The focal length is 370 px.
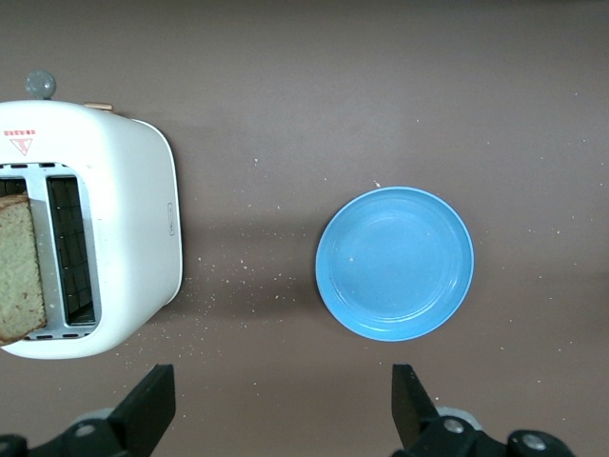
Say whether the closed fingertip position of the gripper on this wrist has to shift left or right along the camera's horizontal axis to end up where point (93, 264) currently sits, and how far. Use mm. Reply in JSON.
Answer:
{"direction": "left", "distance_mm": 171}

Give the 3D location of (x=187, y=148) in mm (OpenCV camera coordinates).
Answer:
(-147, -103, 451)

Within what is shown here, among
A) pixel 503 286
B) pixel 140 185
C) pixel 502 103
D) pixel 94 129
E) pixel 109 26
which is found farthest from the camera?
pixel 503 286

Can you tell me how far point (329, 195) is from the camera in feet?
1.533

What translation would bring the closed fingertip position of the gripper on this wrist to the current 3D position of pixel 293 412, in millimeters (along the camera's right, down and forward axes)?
(-9, 189, 348)

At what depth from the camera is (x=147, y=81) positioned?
437mm

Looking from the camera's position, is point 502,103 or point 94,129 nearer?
point 94,129

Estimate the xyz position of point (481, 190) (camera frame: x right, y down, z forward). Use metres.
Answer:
(0.224, -0.054, 0.474)

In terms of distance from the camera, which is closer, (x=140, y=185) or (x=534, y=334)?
(x=140, y=185)

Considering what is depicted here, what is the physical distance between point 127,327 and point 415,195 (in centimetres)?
34.3

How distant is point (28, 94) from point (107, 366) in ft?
1.159

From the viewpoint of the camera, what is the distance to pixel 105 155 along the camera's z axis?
29.8 cm

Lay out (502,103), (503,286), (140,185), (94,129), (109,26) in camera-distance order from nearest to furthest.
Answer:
(94,129)
(140,185)
(109,26)
(502,103)
(503,286)

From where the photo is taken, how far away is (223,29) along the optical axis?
0.431 meters

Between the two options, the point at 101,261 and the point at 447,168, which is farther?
the point at 447,168

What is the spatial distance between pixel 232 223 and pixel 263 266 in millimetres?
67

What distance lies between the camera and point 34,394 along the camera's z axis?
19.42 inches

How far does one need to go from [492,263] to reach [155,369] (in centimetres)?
46.2

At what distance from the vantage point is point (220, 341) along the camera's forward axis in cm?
49.2

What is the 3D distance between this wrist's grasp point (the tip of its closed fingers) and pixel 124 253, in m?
0.214

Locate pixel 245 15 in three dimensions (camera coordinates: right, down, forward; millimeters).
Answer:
(-72, -255, 430)

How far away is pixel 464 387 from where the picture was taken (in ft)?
1.695

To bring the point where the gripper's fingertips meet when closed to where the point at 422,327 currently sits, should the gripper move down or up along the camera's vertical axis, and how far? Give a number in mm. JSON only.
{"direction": "down", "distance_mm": 62}

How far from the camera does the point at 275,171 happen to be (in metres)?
0.460

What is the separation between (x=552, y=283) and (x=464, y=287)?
0.135 m

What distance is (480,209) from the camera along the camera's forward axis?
0.478 m

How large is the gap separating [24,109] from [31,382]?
15.31 inches
